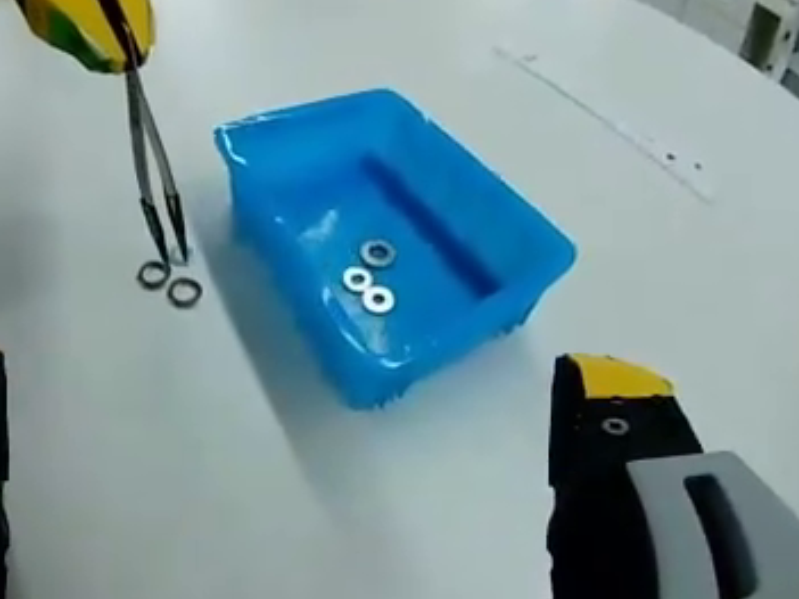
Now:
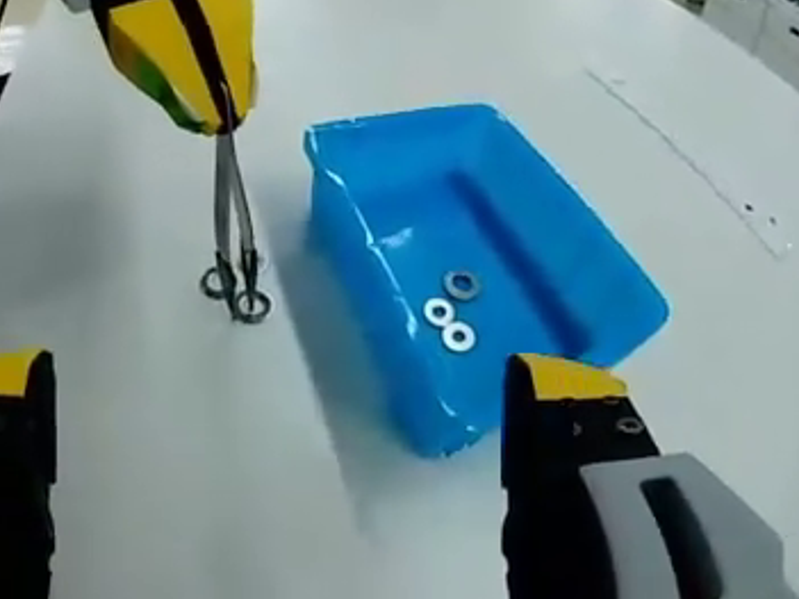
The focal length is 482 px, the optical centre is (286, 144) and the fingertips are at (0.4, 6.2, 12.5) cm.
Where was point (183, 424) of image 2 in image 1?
[132, 406]
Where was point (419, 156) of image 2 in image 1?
[330, 144]
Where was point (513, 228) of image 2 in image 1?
[422, 198]
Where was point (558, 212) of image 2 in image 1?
[463, 179]
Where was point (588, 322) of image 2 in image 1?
[500, 273]
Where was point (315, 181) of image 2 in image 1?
[231, 175]
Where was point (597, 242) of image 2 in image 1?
[501, 201]
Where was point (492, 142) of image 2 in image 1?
[398, 124]
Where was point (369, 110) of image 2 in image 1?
[276, 105]
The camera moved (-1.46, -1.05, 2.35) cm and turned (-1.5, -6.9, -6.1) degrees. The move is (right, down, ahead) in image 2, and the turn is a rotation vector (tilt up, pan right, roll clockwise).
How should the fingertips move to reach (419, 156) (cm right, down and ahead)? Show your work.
Same point in image 1: (330, 144)
Lens distortion: too large to triangulate
Depth ≈ 27.6 cm
Right of the camera ≈ 7.9 cm
Down from the camera ≈ 0.7 cm
From the fingertips = (right, down, depth) − fingertips = (7.9, 0.7, 27.6) − (0.4, 6.2, 12.5) = (7.5, -5.5, 15.1) cm
Would closing now pinch that exact spot? no
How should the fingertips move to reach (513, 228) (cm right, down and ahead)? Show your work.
Same point in image 1: (422, 198)
Lens distortion: too large to triangulate
Depth ≈ 24.9 cm
Right of the camera ≈ 12.9 cm
Down from the camera ≈ 4.8 cm
From the fingertips = (right, down, depth) − fingertips = (12.9, 4.8, 24.9) − (0.4, 6.2, 12.5) = (12.5, -1.4, 12.4) cm
Would closing now pinch that exact spot? no
